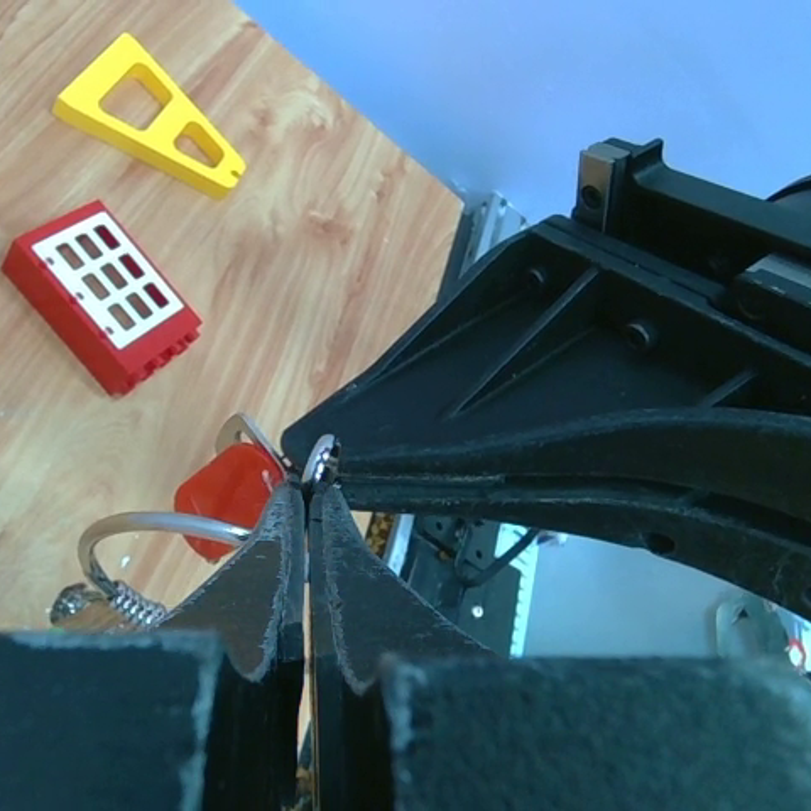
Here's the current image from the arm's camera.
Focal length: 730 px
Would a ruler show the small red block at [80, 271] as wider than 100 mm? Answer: no
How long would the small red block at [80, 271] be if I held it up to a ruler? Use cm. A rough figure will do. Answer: Around 10 cm long.
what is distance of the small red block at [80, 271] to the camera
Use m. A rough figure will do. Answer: Maybe 0.41 m.
